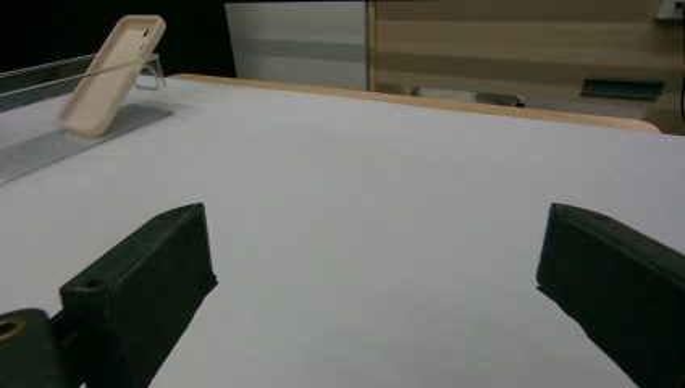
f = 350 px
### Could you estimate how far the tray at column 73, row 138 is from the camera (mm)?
Roughly 372 mm

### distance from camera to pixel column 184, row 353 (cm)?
Roughly 17.0 cm

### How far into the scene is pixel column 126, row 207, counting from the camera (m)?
Roughly 0.277 m

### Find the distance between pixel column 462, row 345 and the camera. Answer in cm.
Roughly 16.7 cm

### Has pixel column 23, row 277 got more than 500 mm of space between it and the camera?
Nope

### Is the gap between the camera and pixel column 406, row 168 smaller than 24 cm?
Nope

